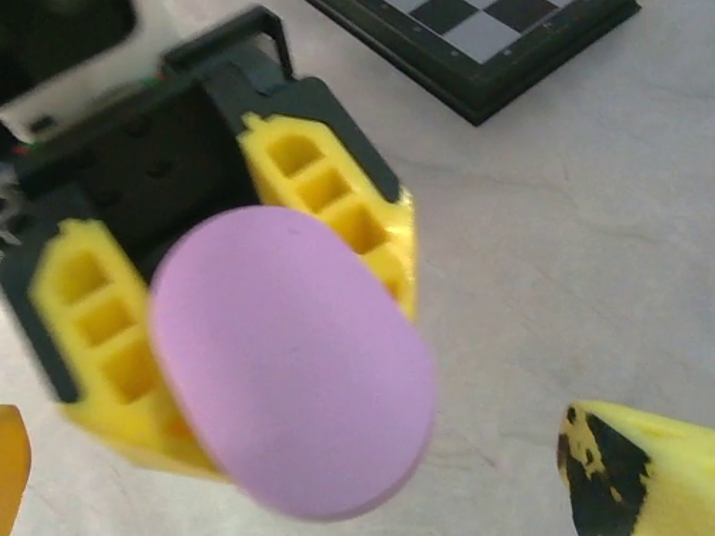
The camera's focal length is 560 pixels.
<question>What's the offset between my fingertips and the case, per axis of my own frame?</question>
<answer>Left 0.0 inches, up 0.3 inches, forward 0.3 inches.</answer>
